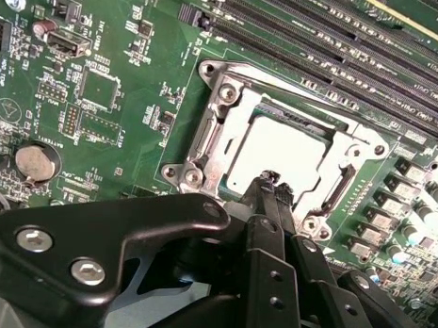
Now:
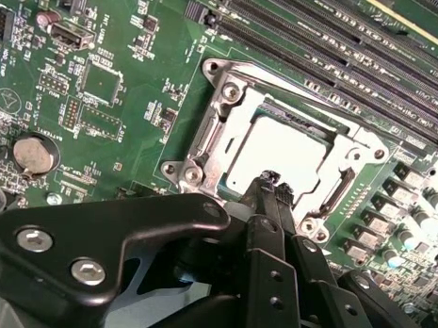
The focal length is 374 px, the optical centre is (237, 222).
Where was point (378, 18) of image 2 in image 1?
[372, 13]
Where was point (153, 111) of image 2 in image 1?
[151, 115]
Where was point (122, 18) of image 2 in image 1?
[117, 24]
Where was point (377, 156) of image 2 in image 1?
[377, 152]
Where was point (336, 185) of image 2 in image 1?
[337, 182]
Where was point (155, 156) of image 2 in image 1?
[155, 160]
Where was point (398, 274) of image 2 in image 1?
[404, 270]
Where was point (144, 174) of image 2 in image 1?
[145, 178]
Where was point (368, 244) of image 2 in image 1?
[372, 240]
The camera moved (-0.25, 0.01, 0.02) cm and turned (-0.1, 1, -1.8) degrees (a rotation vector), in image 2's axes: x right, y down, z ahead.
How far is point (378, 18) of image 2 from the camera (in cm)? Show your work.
Match in image 1: (372, 13)
Lens distortion: small
With the camera's turn undone = (372, 13) rotated by (0.1, -1, 1.8) degrees = (371, 18)
Shift in x = 371 - 378 = -7 px, too small to triangulate
Depth by eye ≈ 15.8 cm
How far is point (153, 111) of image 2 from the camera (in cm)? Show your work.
Match in image 1: (151, 115)
Lens distortion: small
With the camera's turn undone = (151, 115) rotated by (0.1, -1, 1.8) degrees = (147, 111)
Shift in x = 147 - 153 = -6 px, too small to triangulate
Depth by eye ≈ 18.3 cm
